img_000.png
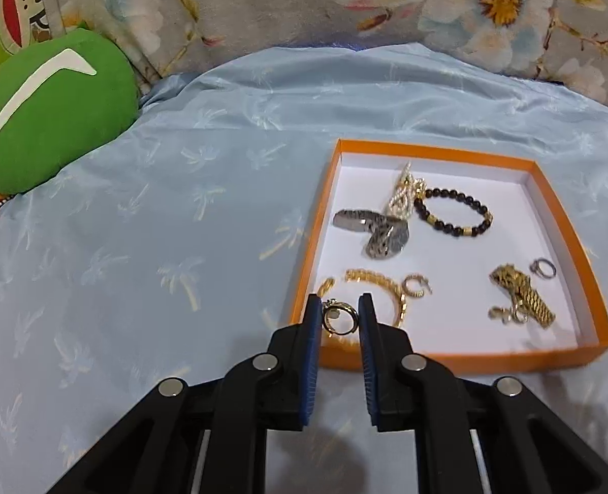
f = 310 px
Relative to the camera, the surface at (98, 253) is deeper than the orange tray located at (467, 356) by 11.1 cm.
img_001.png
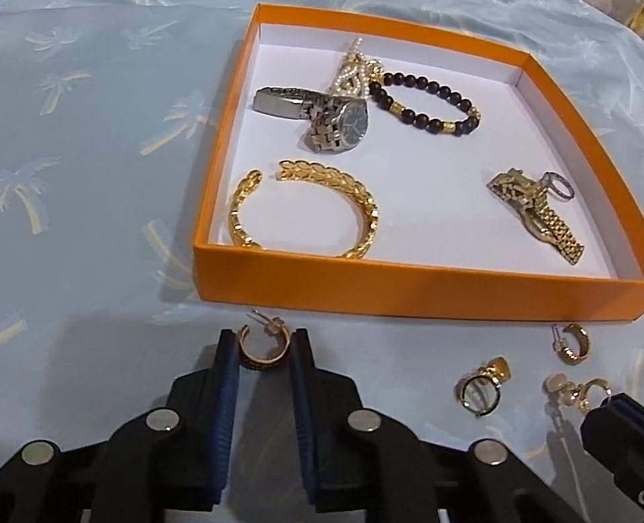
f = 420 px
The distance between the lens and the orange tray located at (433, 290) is 13.2 cm.
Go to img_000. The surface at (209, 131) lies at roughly 36.9 cm from the camera.
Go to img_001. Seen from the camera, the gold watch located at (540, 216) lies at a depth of 18.4 cm.
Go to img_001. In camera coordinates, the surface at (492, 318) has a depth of 15.1 cm.
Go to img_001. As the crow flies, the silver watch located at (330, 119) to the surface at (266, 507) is 15.9 cm.
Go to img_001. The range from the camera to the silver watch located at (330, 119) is 18.3 cm.
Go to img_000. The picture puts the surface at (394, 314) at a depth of 19.1 cm.
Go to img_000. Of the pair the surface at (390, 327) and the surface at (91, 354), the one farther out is the surface at (91, 354).
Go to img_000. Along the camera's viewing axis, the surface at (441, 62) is 33.5 cm out.
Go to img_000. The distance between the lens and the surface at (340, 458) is 13.5 cm.
